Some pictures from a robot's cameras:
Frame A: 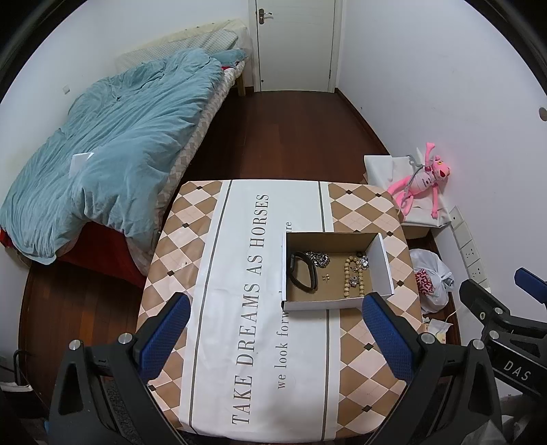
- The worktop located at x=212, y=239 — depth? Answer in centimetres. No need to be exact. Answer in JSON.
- {"estimate_cm": 43}
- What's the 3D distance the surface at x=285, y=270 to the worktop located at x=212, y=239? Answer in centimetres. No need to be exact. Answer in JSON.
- {"estimate_cm": 19}
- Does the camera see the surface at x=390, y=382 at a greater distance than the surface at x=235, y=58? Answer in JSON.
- {"estimate": false}
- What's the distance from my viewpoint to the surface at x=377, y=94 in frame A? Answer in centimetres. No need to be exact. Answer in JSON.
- {"estimate_cm": 116}
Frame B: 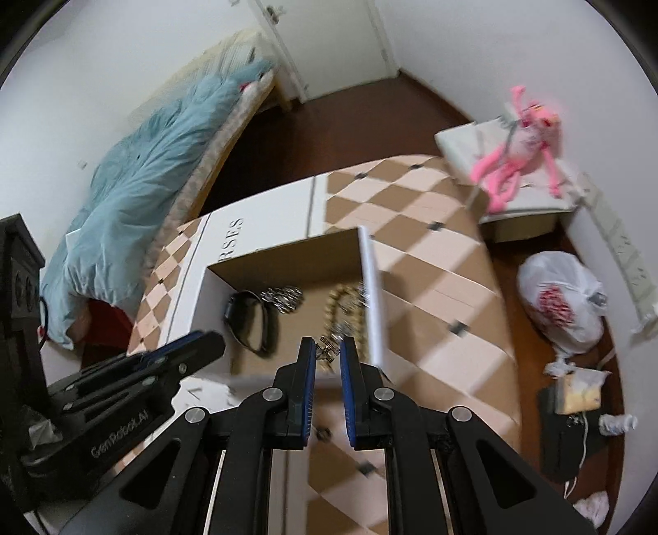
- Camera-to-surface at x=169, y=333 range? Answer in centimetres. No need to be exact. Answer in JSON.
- {"estimate_cm": 33}
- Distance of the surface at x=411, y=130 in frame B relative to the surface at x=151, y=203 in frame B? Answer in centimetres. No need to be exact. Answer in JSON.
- {"estimate_cm": 126}
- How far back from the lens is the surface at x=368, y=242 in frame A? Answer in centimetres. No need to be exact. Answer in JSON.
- {"estimate_cm": 37}
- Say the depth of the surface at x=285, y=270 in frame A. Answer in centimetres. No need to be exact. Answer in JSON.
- {"estimate_cm": 31}
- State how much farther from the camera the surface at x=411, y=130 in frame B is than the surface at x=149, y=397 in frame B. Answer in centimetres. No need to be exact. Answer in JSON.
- {"estimate_cm": 106}
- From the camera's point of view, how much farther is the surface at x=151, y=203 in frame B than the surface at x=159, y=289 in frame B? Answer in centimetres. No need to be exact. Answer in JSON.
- {"estimate_cm": 10}
